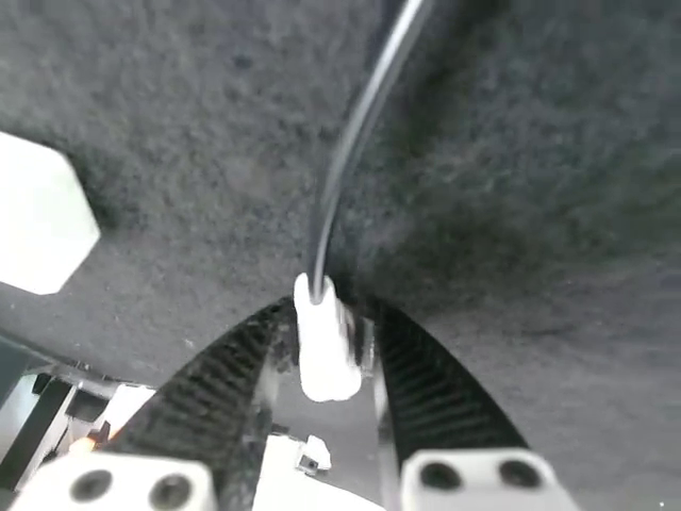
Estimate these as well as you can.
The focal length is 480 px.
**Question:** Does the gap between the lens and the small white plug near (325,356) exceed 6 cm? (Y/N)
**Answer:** Y

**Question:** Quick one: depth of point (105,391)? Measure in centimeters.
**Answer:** 26.2 cm

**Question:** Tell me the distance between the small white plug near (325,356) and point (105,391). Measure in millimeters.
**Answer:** 200 mm

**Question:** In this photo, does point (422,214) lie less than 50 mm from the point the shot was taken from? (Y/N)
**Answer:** N

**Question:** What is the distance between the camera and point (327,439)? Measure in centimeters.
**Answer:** 24.4 cm

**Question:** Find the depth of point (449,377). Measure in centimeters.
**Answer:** 9.9 cm

